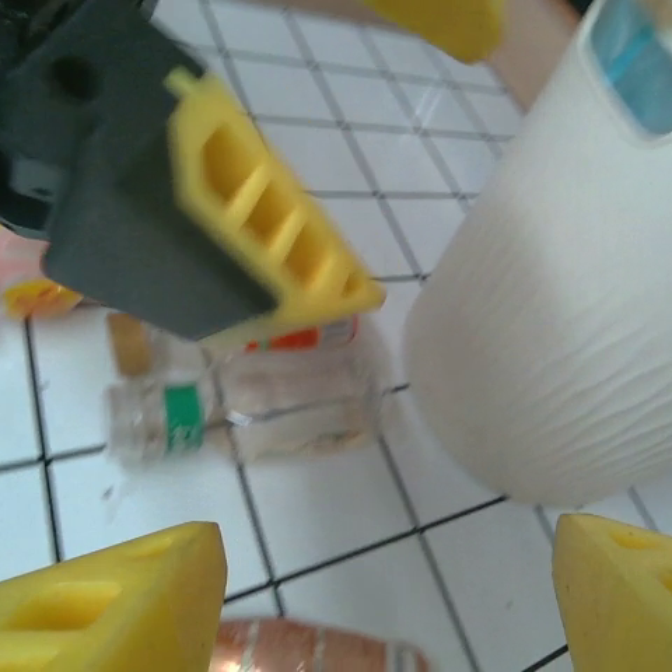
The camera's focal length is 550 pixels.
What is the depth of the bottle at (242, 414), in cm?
34.2
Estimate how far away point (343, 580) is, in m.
0.322
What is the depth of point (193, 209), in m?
0.081
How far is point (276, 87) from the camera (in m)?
0.563
